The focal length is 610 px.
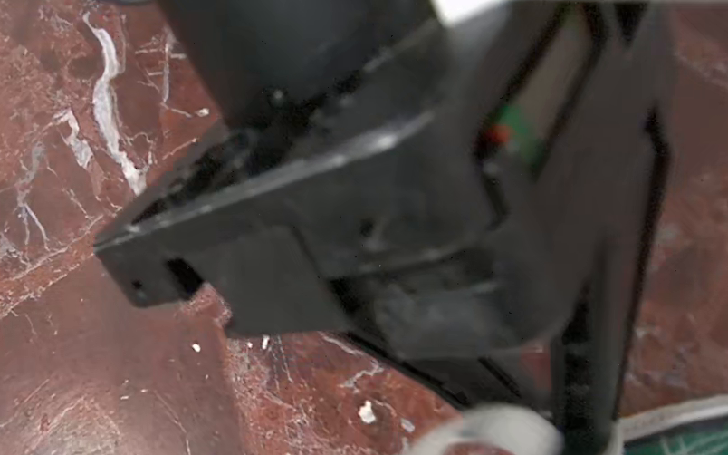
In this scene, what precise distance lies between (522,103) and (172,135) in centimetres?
20.9

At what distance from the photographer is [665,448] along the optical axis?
0.148 m

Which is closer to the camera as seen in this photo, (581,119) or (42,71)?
(581,119)

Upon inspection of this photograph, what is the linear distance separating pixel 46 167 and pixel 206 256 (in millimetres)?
219

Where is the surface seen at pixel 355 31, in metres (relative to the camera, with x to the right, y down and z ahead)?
(-0.002, -0.023, 0.085)

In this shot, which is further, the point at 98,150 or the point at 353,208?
the point at 98,150

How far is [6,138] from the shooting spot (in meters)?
0.272

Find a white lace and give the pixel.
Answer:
[486, 440]

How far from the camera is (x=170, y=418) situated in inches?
7.87

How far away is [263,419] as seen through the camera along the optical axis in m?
0.196

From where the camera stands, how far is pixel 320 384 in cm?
20.0

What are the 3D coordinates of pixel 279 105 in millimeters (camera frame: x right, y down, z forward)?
(-13, -16, 91)

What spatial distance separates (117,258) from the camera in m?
0.091

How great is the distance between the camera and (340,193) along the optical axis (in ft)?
0.215

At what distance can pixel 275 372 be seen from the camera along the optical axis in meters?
0.203

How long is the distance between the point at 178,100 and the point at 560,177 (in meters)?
0.220

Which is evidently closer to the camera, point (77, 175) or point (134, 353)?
point (134, 353)

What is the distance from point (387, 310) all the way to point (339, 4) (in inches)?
1.46
